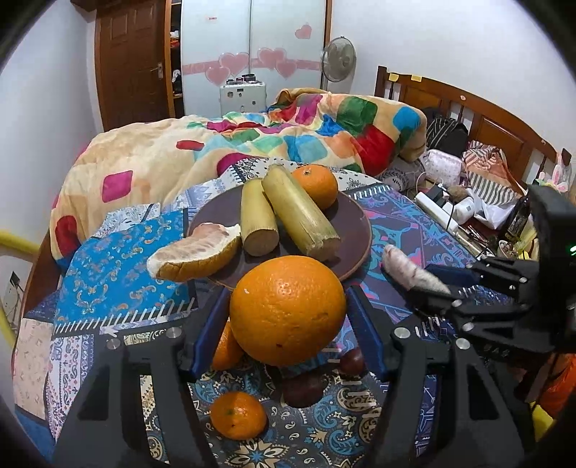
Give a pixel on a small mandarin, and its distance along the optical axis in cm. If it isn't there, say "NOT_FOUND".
(238,415), 8.8 centimetres

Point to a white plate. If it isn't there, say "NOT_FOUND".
NOT_FOUND

